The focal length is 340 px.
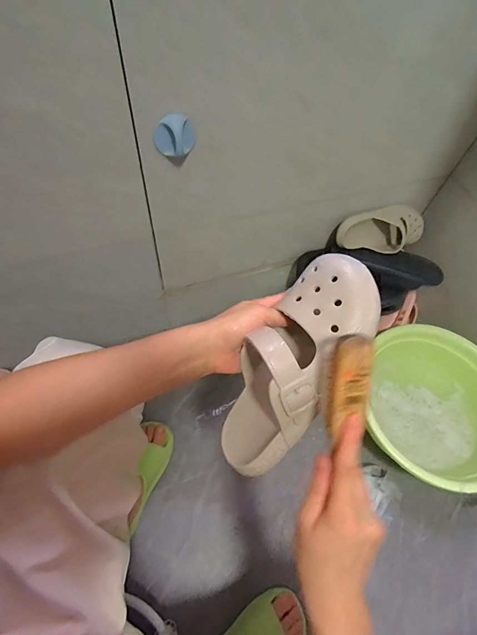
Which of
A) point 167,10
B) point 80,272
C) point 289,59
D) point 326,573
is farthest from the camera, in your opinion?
point 80,272

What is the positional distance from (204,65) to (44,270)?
0.457m

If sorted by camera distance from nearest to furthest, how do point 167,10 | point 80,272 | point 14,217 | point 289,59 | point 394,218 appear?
point 167,10
point 289,59
point 14,217
point 80,272
point 394,218

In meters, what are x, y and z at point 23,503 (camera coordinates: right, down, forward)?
(-0.217, 0.187, 0.341)

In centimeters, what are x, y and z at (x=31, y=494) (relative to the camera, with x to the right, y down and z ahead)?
(-21.0, 18.0, 34.5)

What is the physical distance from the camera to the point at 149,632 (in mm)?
523

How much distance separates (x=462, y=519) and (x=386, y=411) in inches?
10.41

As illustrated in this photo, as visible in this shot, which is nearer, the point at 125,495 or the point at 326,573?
the point at 326,573

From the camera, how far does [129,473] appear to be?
1.310 feet

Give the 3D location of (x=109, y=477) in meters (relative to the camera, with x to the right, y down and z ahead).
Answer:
(-0.146, 0.181, 0.384)

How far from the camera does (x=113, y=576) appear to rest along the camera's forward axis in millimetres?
404

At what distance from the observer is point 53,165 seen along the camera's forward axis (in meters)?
0.481

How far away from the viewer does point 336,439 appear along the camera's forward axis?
296 millimetres

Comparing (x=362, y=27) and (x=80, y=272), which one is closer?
(x=362, y=27)

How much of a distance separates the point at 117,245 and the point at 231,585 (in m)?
0.698

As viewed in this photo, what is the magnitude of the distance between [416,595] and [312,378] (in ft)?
2.187

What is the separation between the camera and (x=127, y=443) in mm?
392

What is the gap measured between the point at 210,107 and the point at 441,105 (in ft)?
1.459

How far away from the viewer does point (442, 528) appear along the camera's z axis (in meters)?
0.727

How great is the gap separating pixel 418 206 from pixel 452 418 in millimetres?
534

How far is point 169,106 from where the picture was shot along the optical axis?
1.455 ft

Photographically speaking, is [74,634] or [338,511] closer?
[338,511]

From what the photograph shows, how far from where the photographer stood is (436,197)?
85.9 centimetres
